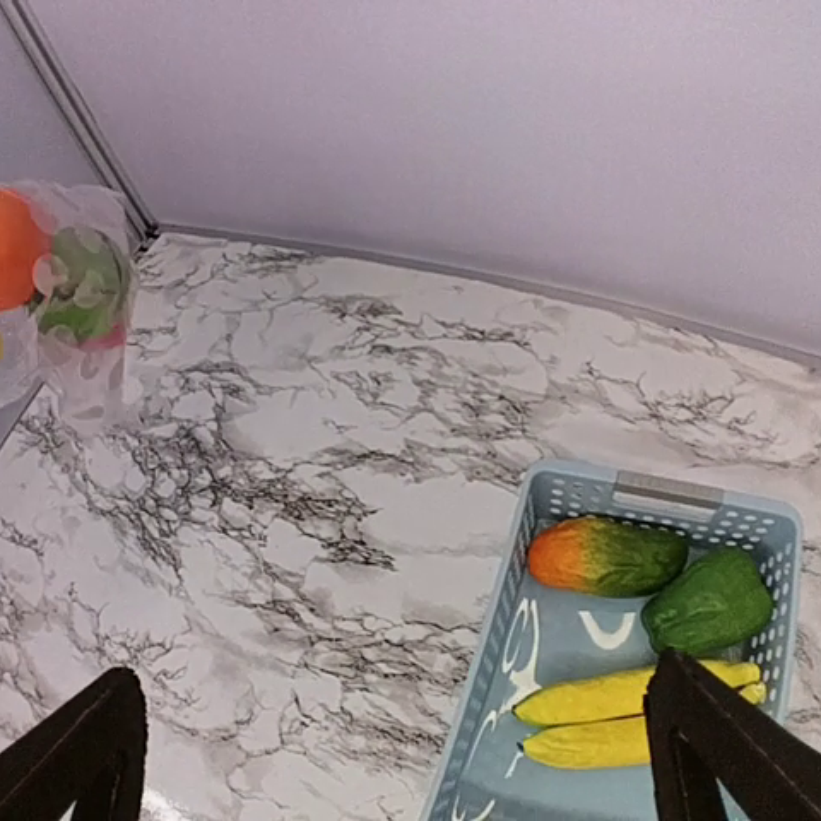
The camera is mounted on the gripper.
With x increasing rightward, is the step dx from the grey-blue basket seen at 546,637 to the image centre positive?
=> No.
Sorting detections by x ascending, would the green-and-orange fruit seen at 599,556 come after or before an object sitting exactly at the image centre?
=> After.
